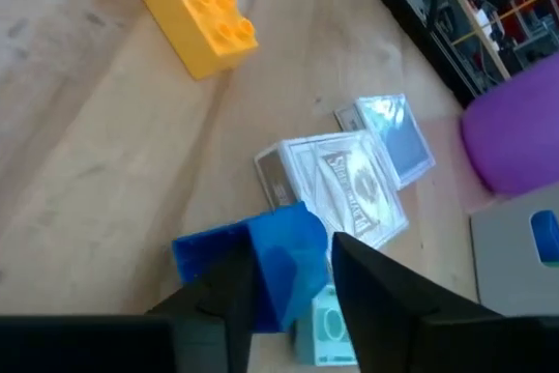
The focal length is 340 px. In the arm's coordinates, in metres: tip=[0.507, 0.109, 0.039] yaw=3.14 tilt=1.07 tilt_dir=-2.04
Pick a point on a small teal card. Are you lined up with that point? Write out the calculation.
Small teal card: pixel (327, 326)
Where the gripper would land, going straight down: (294, 244)
Error right in the image ≈ 0.042 m
Error up in the image ≈ -0.019 m
Image right, in the arm's axes = (cos(yaw), sin(yaw)) = (cos(3.14), sin(3.14)) = (-1.000, 0.002)
Image up, in the arm's axes = (-sin(yaw), cos(yaw)) = (-0.002, -1.000)
Move = error right × image right + error up × image up = 0.042 × (-1.000, 0.002) + (-0.019) × (-0.002, -1.000) = (-0.042, 0.019) m
Goal = tip + move = (0.507, 0.109) + (-0.042, 0.019) = (0.465, 0.128) m
Distance to move = √((-0.042)² + 0.019²) = 0.046 m
Lined up (within 0.02 m)? 0.046 ≥ 0.02, so no
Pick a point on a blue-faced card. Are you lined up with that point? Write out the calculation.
Blue-faced card: pixel (396, 133)
Where the gripper would land, going straight down: (294, 244)
Error right in the image ≈ 0.119 m
Error up in the image ≈ 0.116 m
Image right, in the arm's axes = (cos(yaw), sin(yaw)) = (cos(3.14), sin(3.14)) = (-1.000, 0.002)
Image up, in the arm's axes = (-sin(yaw), cos(yaw)) = (-0.002, -1.000)
Move = error right × image right + error up × image up = 0.119 × (-1.000, 0.002) + 0.116 × (-0.002, -1.000) = (-0.119, -0.116) m
Goal = tip + move = (0.507, 0.109) + (-0.119, -0.116) = (0.388, -0.007) m
Distance to move = √((-0.119)² + (-0.116)²) = 0.166 m
Lined up (within 0.02 m)? 0.166 ≥ 0.02, so no
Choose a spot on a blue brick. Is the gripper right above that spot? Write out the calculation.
Blue brick: pixel (276, 265)
Where the gripper would land, going straight down: (294, 244)
Error right in the image ≈ -0.012 m
Error up in the image ≈ -0.011 m
Image right, in the arm's axes = (cos(yaw), sin(yaw)) = (cos(3.14), sin(3.14)) = (-1.000, 0.002)
Image up, in the arm's axes = (-sin(yaw), cos(yaw)) = (-0.002, -1.000)
Move = error right × image right + error up × image up = -0.012 × (-1.000, 0.002) + (-0.011) × (-0.002, -1.000) = (0.012, 0.011) m
Goal = tip + move = (0.507, 0.109) + (0.012, 0.011) = (0.519, 0.120) m
Distance to move = √(0.012² + 0.011²) = 0.016 m
Lined up (within 0.02 m)? 0.016 < 0.02, so yes
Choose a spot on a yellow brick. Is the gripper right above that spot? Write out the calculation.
Yellow brick: pixel (206, 31)
Where the gripper would land, going straight down: (294, 244)
Error right in the image ≈ -0.038 m
Error up in the image ≈ 0.083 m
Image right, in the arm's axes = (cos(yaw), sin(yaw)) = (cos(3.14), sin(3.14)) = (-1.000, 0.002)
Image up, in the arm's axes = (-sin(yaw), cos(yaw)) = (-0.002, -1.000)
Move = error right × image right + error up × image up = -0.038 × (-1.000, 0.002) + 0.083 × (-0.002, -1.000) = (0.038, -0.083) m
Goal = tip + move = (0.507, 0.109) + (0.038, -0.083) = (0.545, 0.026) m
Distance to move = √(0.038² + (-0.083)²) = 0.091 m
Lined up (within 0.02 m)? 0.091 ≥ 0.02, so no
